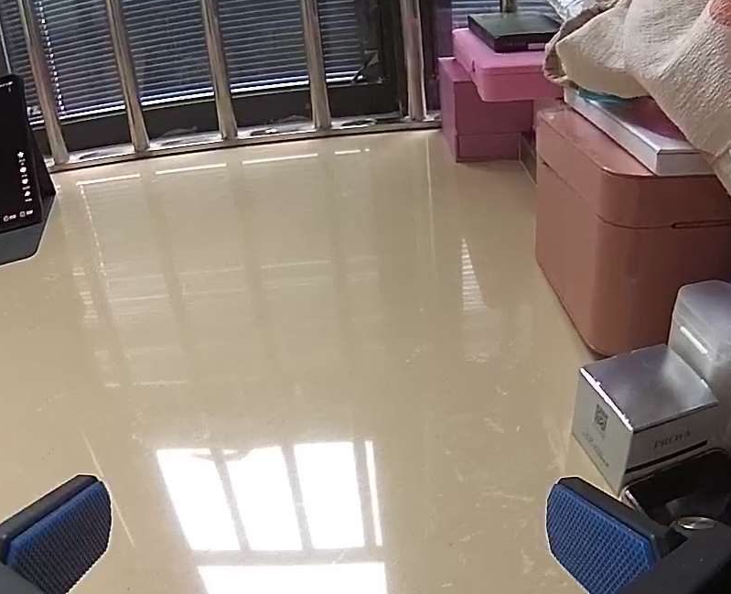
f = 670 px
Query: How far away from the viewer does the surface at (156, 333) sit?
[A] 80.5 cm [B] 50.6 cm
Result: B
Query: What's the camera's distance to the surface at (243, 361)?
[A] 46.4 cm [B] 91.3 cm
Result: A
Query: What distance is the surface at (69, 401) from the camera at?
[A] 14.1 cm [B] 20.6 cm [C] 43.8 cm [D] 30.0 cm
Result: C
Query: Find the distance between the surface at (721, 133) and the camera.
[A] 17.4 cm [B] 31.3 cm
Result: B
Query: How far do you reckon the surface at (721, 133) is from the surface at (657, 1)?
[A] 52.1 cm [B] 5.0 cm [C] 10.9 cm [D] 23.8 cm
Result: C
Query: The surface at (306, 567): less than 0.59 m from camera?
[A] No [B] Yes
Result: B
